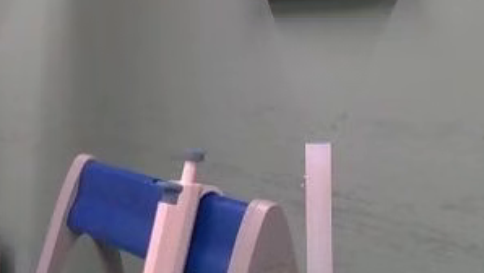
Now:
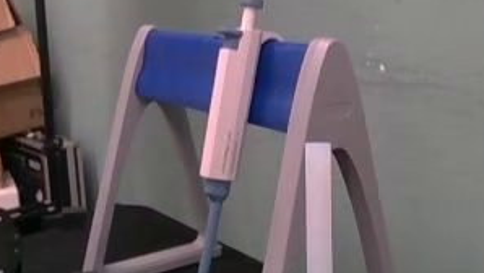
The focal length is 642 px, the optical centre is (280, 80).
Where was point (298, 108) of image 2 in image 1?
[234, 270]
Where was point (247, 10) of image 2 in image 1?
[188, 164]
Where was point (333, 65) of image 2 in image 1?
[271, 229]
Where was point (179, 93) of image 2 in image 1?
[114, 235]
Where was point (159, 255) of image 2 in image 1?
out of view
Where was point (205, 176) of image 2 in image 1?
out of view
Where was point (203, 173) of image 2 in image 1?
out of view
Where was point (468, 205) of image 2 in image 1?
out of view
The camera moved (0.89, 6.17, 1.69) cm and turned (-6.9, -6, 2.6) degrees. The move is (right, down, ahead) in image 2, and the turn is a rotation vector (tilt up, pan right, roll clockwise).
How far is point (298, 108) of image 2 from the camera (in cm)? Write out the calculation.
Same point in image 1: (234, 270)
Lens distortion: small
With the camera's turn undone = (234, 270) rotated by (6.9, 6, -2.6) degrees = (308, 189)
Disparity in y = 189 - 108 = 81 px
Pixels from centre = 189 - 80 = 109 px
Depth = (focal length · move down - pixels from centre · move ahead) / disparity = (642 · 6.17 - 109 · 1.69) / 81 = (3961.14 - 184.21) / 81 = 3776.93 / 81 = 46.6 cm
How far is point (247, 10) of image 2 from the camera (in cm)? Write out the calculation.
Same point in image 1: (188, 164)
Lens distortion: small
With the camera's turn undone = (188, 164) rotated by (6.9, 6, -2.6) degrees = (258, 88)
Disparity in y = 88 - 10 = 78 px
Pixels from centre = 88 - 80 = 8 px
Depth = (focal length · move down - pixels from centre · move ahead) / disparity = (642 · 6.17 - 8 · 1.69) / 78 = (3961.14 - 13.52) / 78 = 3947.62 / 78 = 50.6 cm
